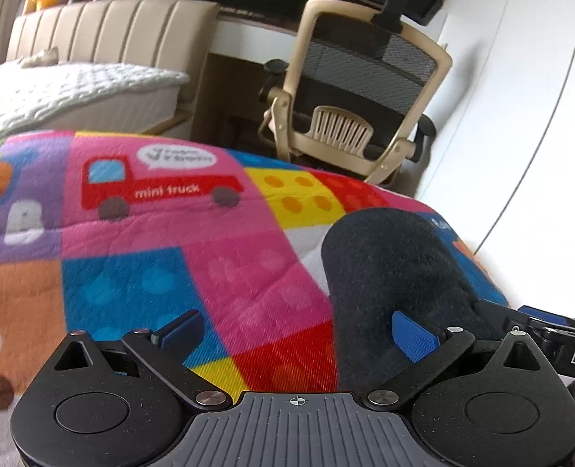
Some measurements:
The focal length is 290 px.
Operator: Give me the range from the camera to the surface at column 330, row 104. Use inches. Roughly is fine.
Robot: 35 in
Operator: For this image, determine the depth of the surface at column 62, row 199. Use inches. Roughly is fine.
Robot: 8 in
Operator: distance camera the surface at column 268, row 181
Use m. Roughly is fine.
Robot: 0.32 m
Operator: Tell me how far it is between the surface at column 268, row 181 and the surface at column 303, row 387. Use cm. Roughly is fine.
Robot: 22 cm
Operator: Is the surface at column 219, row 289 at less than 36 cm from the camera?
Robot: yep
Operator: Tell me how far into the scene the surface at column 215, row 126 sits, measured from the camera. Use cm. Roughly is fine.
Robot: 149 cm
